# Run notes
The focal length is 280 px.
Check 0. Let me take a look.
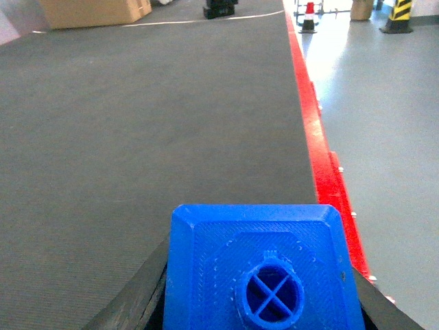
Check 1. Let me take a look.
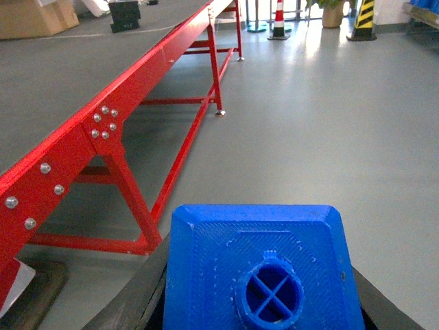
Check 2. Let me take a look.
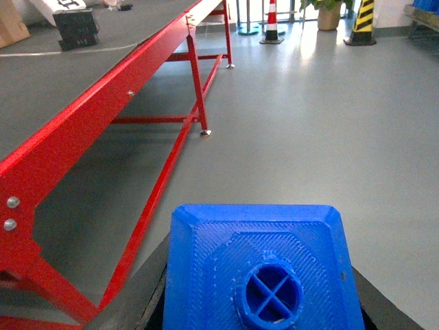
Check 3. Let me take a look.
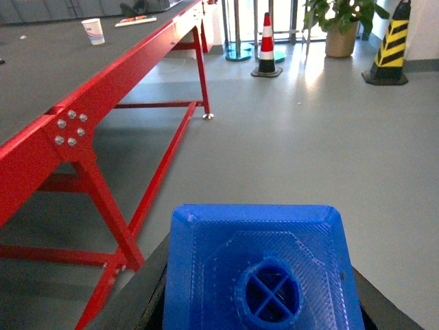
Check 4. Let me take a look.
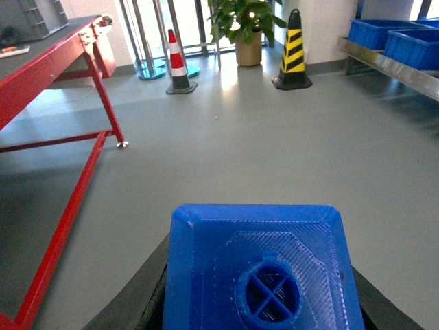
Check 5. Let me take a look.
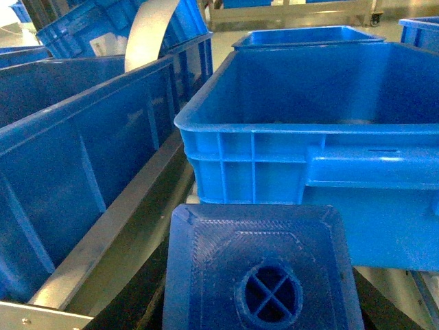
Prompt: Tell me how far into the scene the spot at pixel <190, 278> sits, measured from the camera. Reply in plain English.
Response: The photo places the spot at pixel <190, 278> at a depth of 6.1 centimeters.

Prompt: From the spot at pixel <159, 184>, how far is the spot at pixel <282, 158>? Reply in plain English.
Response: Going straight from the spot at pixel <159, 184> to the spot at pixel <282, 158> covers 27.0 centimeters.

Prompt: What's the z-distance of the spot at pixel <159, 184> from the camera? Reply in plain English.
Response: The depth of the spot at pixel <159, 184> is 44.0 centimeters.

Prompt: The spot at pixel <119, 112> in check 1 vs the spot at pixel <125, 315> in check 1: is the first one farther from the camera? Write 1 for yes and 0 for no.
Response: 1

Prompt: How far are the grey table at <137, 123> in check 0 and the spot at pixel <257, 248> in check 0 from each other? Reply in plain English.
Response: The segment joining the grey table at <137, 123> in check 0 and the spot at pixel <257, 248> in check 0 has a length of 53.5 centimeters.

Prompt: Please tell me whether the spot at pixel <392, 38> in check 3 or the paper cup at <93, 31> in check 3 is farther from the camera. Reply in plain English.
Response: When the spot at pixel <392, 38> in check 3 and the paper cup at <93, 31> in check 3 are compared by camera distance, the farther is the spot at pixel <392, 38> in check 3.

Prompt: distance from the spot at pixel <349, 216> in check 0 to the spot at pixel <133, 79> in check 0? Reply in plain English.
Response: Between the spot at pixel <349, 216> in check 0 and the spot at pixel <133, 79> in check 0, the distance is 65.4 centimeters.

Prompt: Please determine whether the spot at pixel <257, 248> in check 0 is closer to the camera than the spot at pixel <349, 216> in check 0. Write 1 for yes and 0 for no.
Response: 1

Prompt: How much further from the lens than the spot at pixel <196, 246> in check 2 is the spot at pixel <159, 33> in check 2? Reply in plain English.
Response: Subtracting the depth of the spot at pixel <196, 246> in check 2 from that of the spot at pixel <159, 33> in check 2 gives 108.3 centimeters.

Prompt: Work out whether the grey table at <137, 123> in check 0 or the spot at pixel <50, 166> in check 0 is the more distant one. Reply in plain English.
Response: Of the pair the grey table at <137, 123> in check 0 and the spot at pixel <50, 166> in check 0, the one farther out is the grey table at <137, 123> in check 0.

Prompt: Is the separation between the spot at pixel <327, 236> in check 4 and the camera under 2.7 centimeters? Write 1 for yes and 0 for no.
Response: 0

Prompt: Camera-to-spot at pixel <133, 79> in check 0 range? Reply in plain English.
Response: The camera sees the spot at pixel <133, 79> in check 0 at a depth of 74.8 centimeters.

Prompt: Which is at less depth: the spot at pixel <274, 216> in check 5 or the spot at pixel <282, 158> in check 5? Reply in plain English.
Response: Between the spot at pixel <282, 158> in check 5 and the spot at pixel <274, 216> in check 5, the nearer to the camera turns out to be the spot at pixel <274, 216> in check 5.

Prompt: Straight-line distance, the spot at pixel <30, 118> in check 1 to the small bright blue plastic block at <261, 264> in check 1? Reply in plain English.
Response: The spot at pixel <30, 118> in check 1 and the small bright blue plastic block at <261, 264> in check 1 sit about 77.3 centimeters from each other.

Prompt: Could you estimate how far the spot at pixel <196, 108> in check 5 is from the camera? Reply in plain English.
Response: The estimated depth of the spot at pixel <196, 108> in check 5 from the camera is 26.3 centimeters.

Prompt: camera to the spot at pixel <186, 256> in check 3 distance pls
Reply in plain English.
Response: The camera depth at the spot at pixel <186, 256> in check 3 is 6.6 centimeters.

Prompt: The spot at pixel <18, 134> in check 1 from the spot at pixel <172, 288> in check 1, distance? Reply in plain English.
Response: Between the spot at pixel <18, 134> in check 1 and the spot at pixel <172, 288> in check 1, the distance is 69.5 centimeters.

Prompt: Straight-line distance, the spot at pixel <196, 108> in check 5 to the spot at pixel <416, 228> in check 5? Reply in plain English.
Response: The direct distance between the spot at pixel <196, 108> in check 5 and the spot at pixel <416, 228> in check 5 works out to 22.3 centimeters.

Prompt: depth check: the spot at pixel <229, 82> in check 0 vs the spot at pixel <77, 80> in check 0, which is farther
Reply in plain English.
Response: Of the spot at pixel <229, 82> in check 0 and the spot at pixel <77, 80> in check 0, the one farther from the camera is the spot at pixel <77, 80> in check 0.

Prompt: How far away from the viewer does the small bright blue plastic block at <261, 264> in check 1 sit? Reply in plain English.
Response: The distance from the camera to the small bright blue plastic block at <261, 264> in check 1 is 6.1 centimeters.

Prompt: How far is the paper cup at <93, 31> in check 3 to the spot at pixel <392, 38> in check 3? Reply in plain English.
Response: Measured point to point, the paper cup at <93, 31> in check 3 and the spot at pixel <392, 38> in check 3 are 238.9 centimeters apart.

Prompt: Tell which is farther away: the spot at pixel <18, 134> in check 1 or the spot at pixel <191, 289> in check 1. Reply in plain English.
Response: Given the spot at pixel <18, 134> in check 1 and the spot at pixel <191, 289> in check 1, the farther one from the lens is the spot at pixel <18, 134> in check 1.

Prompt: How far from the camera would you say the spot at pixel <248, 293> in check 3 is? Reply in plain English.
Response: The distance from the camera to the spot at pixel <248, 293> in check 3 comes out to 6.2 centimeters.

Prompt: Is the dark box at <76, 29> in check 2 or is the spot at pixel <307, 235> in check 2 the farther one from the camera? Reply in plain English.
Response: Of the dark box at <76, 29> in check 2 and the spot at pixel <307, 235> in check 2, the one farther from the camera is the dark box at <76, 29> in check 2.

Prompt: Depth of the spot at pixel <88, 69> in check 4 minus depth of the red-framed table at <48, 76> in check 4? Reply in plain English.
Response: The front-to-back separation from the red-framed table at <48, 76> in check 4 back to the spot at pixel <88, 69> in check 4 is 54.1 centimeters.

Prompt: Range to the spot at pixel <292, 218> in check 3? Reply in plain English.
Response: The camera depth at the spot at pixel <292, 218> in check 3 is 6.8 centimeters.

